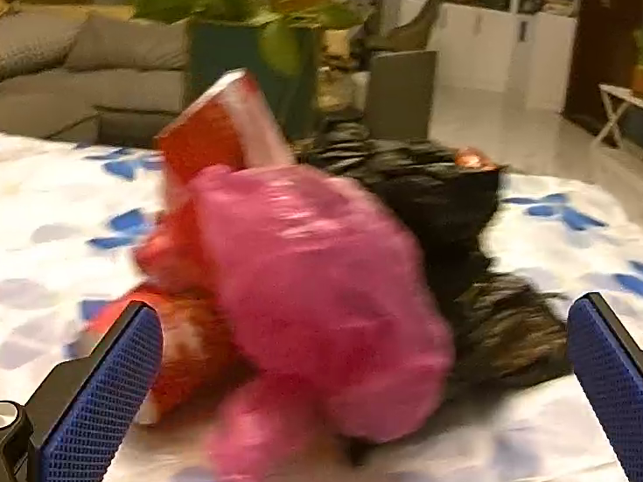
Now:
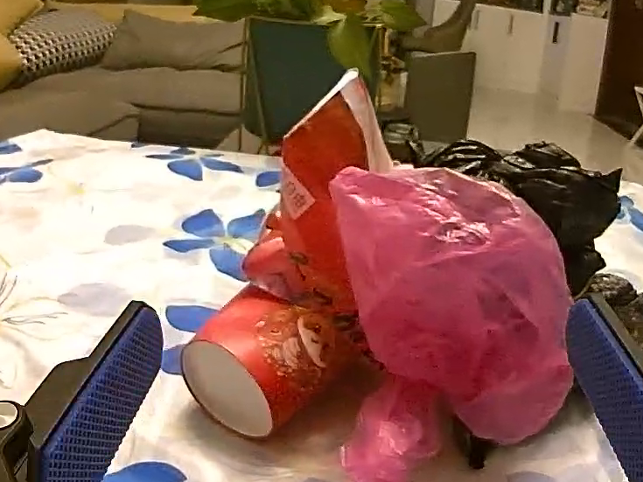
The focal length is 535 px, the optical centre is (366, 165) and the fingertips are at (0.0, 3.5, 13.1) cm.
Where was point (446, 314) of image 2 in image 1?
[305, 309]
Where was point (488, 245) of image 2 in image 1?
[336, 241]
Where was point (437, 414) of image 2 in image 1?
[311, 408]
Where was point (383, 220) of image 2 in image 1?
[236, 216]
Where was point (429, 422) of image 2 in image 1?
[294, 415]
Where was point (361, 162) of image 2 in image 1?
[236, 160]
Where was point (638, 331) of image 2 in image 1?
[542, 332]
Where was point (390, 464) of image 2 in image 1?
[251, 454]
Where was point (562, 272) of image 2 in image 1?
[417, 269]
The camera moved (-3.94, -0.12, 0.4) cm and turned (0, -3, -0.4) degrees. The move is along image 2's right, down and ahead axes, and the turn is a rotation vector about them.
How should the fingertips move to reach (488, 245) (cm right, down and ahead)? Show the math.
In image 1: (336, 241)
Lens distortion: small
Without the rotation = (336, 241) rotated by (0, 3, 0.4) degrees = (364, 241)
Disparity in x = 364 - 488 = -124 px
Pixels from centre = 364 - 366 = -2 px
Depth = (focal length · move right - pixels from centre · move ahead) / disparity = (535 · (-3.94) - (-2) · 0.4) / (-124) = (-2107.9 - (-0.8)) / (-124) = -2107.1 / (-124) = 17.0 cm
Right of the camera = (x - centre x) · depth / focal length = (488 - 366) · 17.0 / 535 = 3.9 cm
Down from the camera = (y - centre y) · depth / focal length = (245 - 165) · 17.0 / 535 = 2.5 cm
Offset = (right, down, depth) - fingertips = (3.9, 2.5, 17.0) - (0.0, 3.5, 13.1) = (3.9, -1.0, 3.9) cm
Between the fingers? no
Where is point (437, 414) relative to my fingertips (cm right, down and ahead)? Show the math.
In image 1: (311, 408)
Lens distortion: too large to triangulate
Depth ≈ 17.7 cm
Right of the camera ≈ 2.6 cm
Down from the camera ≈ 9.0 cm
Offset = (right, down, depth) - fingertips = (2.6, 9.0, 17.7) - (0.0, 3.5, 13.1) = (2.6, 5.5, 4.6) cm
Between the fingers? no
